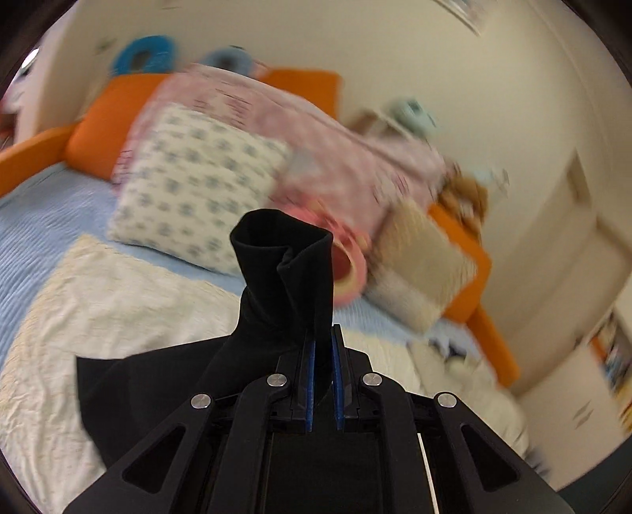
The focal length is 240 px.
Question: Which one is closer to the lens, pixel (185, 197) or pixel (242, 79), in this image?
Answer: pixel (185, 197)

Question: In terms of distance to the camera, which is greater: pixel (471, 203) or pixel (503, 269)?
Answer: pixel (503, 269)

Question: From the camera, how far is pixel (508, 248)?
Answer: 132.9 centimeters

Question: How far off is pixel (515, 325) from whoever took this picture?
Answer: 195.0 centimeters

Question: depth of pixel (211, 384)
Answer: 12.4 centimeters

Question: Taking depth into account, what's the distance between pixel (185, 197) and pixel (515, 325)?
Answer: 295.5 centimeters

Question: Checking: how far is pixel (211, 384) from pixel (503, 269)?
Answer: 202.6 centimeters

